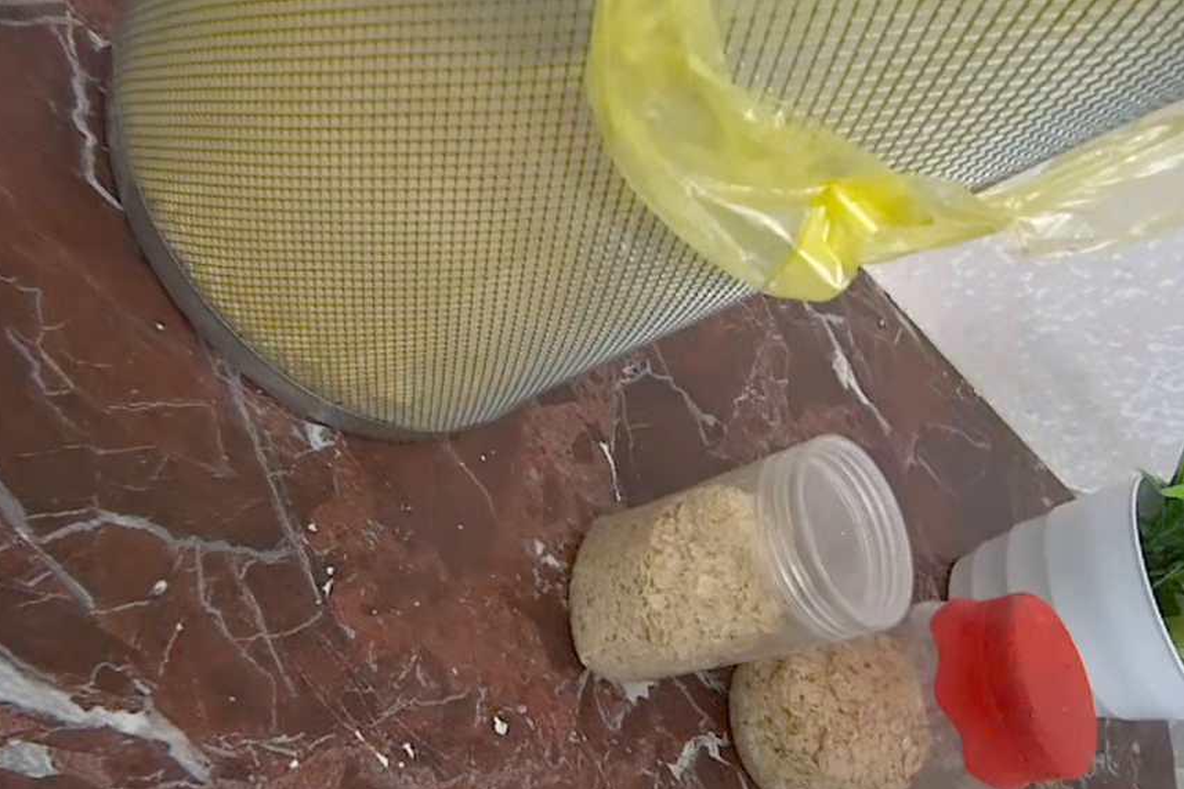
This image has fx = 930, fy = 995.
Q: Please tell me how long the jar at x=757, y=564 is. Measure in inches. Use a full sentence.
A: Judging from the image, the jar at x=757, y=564 is about 5.0 inches long.
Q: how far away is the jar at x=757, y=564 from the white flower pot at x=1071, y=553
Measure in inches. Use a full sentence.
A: Measured in 3D, the distance from the white flower pot at x=1071, y=553 to the jar at x=757, y=564 is 12.6 inches.
